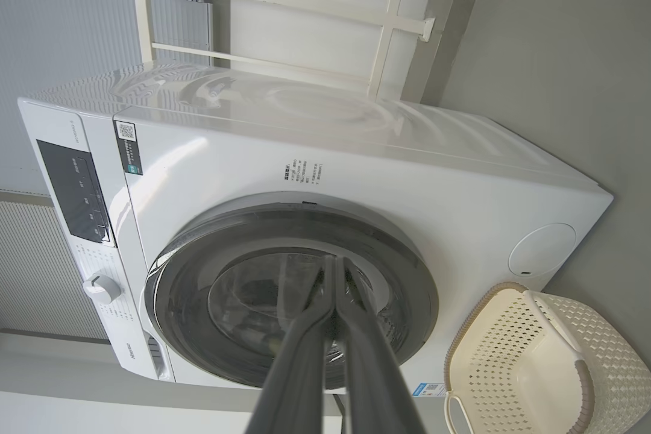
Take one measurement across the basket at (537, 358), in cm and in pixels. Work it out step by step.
Physical size ≈ 28.1 cm
Edges: (446, 358), (639, 358)
Size in the image = 639 − 446 = 193 px
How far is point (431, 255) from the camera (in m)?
0.446
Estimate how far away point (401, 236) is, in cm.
38.3
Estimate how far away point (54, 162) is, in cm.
35.6
